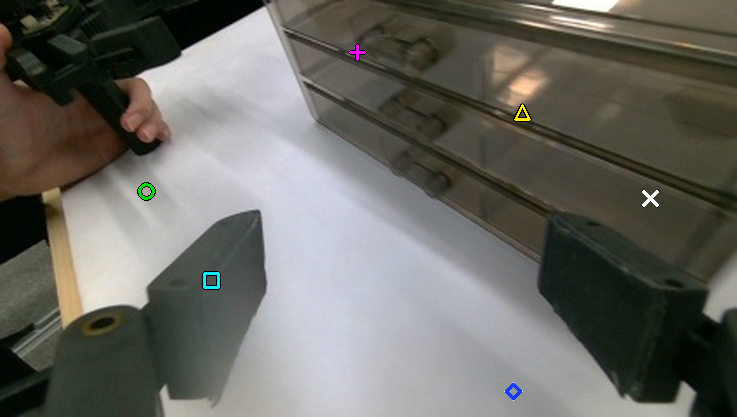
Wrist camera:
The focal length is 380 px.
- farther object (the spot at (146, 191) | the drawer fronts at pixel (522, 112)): the spot at (146, 191)
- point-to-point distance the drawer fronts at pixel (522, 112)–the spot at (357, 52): 0.086 metres
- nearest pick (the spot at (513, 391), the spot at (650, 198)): the spot at (650, 198)
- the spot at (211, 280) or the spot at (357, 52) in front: the spot at (211, 280)
